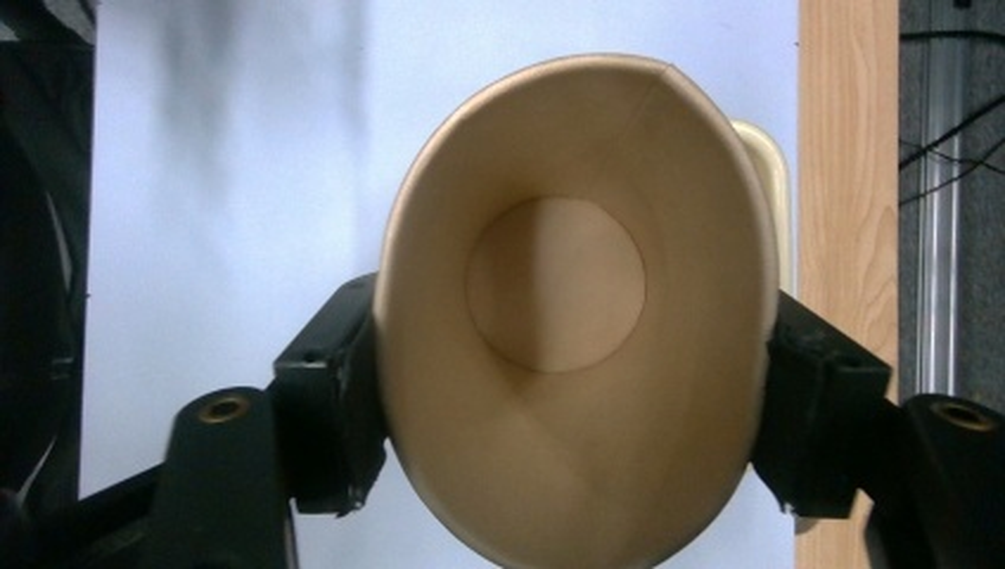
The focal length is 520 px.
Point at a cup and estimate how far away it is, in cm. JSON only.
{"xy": [581, 309], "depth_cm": 15.7}
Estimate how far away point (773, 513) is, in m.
0.378
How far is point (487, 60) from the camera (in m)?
0.365
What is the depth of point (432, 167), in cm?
7.4
